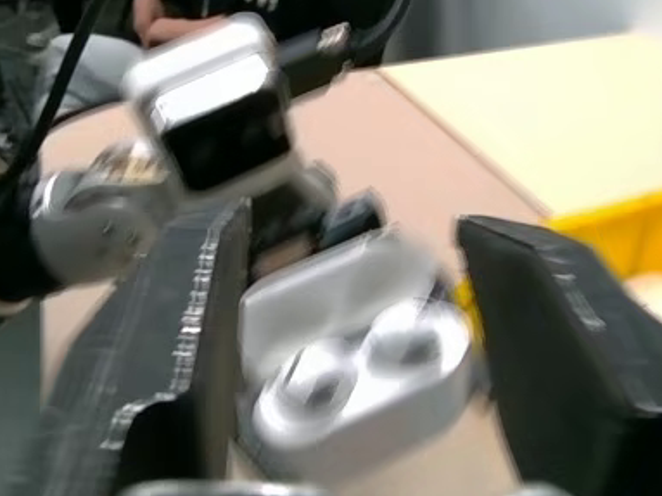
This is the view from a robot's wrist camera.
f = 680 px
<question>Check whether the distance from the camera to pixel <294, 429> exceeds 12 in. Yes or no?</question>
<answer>no</answer>
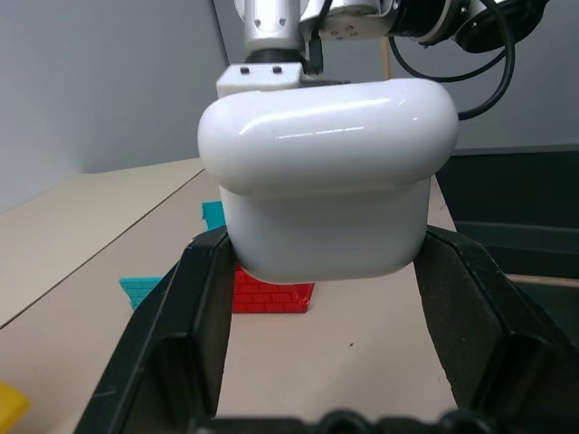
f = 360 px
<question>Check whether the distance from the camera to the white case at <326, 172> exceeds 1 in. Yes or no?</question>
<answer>yes</answer>
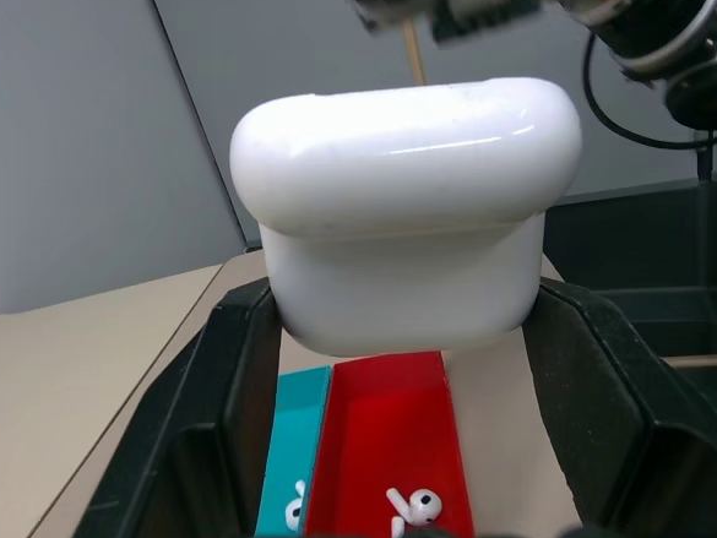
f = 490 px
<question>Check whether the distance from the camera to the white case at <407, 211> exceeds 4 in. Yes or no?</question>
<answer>no</answer>
